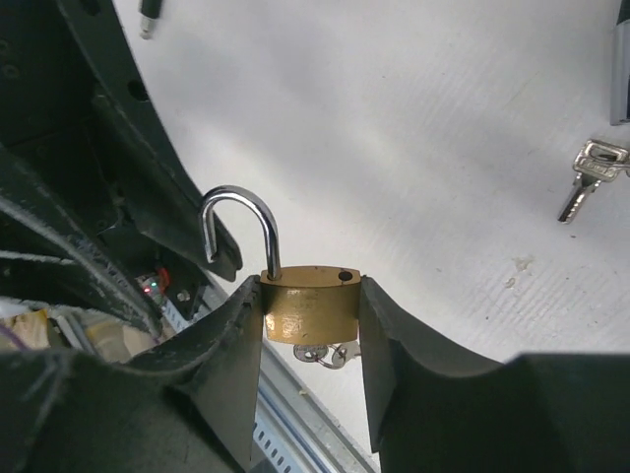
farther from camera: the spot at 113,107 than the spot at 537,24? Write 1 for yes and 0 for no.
0

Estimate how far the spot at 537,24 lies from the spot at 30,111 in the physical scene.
Around 226 mm.

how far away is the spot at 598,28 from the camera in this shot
The spot at 598,28 sits about 170 mm away.

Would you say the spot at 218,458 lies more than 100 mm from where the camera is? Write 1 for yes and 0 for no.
0

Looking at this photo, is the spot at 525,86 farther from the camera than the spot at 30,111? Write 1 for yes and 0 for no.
1

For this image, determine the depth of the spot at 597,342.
It's roughly 192 mm from the lens.

